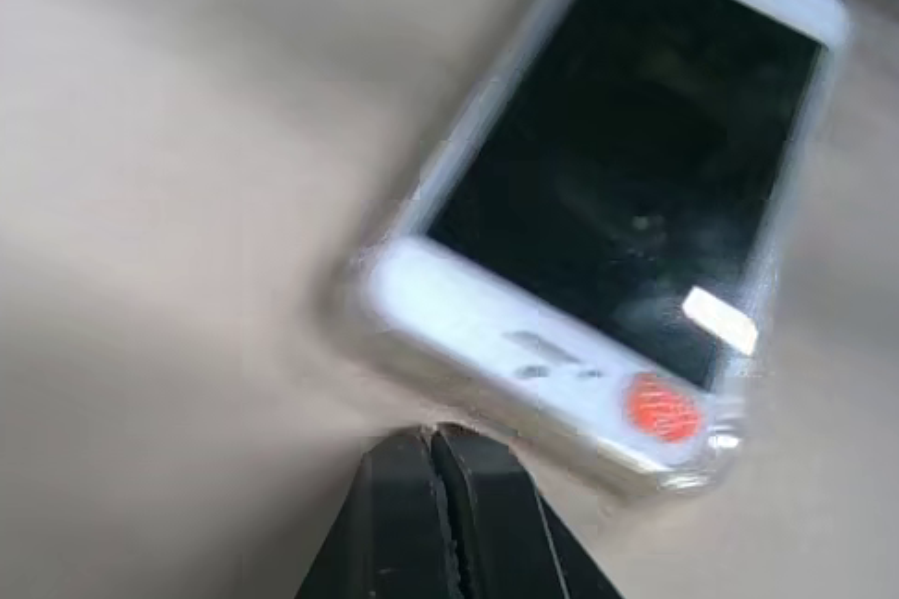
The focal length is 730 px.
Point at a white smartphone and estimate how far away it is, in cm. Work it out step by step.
Pixel: (579, 254)
Edge pixels: (432, 159), (780, 249)
Span in the image = √((780 − 432)² + (249 − 159)²) = 359 px
True span ≈ 6.2 cm
Depth = focal length × true span / span in the image = 730 × 6.2 / 359 = 12.6 cm
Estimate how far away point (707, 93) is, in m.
0.13
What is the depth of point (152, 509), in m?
0.10
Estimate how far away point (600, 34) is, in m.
0.13
